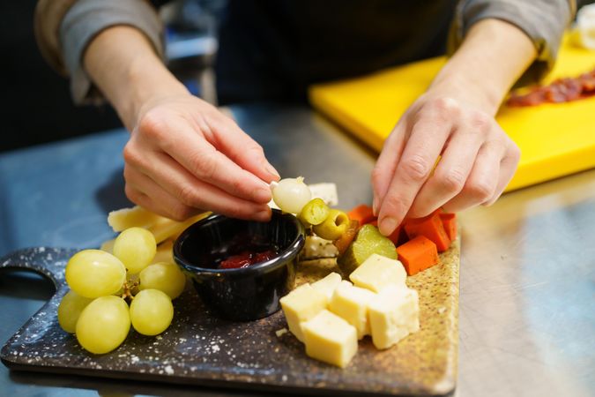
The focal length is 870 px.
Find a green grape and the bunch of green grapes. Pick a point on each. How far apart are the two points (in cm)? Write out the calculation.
Green grape: at (94, 273), depth ≈ 43.9 cm
Bunch of green grapes: at (116, 289), depth ≈ 45.0 cm
Difference across the image ≈ 1.3 cm
Depth difference = 45.0 - 43.9 = 1.1 cm
Distance = √(difference across the image² + depth difference²) = √(1.3² + 1.1²) = 1.7 cm
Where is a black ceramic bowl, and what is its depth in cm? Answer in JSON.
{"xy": [244, 280], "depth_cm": 43.8}
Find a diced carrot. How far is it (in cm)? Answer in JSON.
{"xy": [428, 230], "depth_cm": 48.3}
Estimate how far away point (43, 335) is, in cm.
46.0
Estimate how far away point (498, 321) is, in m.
0.440
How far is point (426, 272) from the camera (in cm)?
47.2
